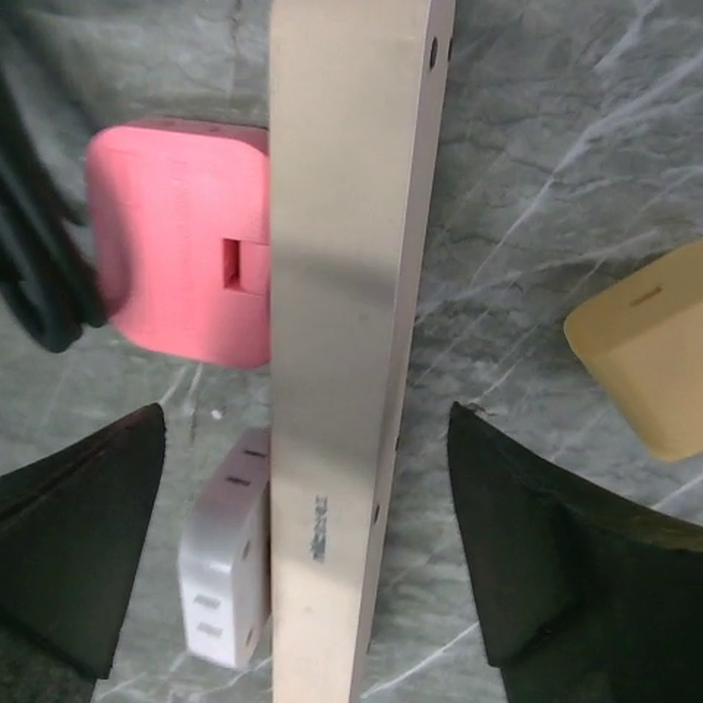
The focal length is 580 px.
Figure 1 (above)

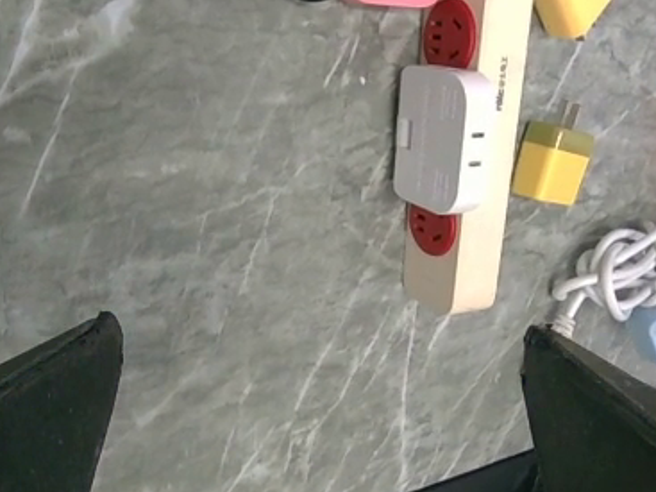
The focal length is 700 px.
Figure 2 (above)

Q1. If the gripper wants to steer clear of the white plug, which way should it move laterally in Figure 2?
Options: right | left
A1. left

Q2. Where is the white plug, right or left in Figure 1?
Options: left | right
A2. left

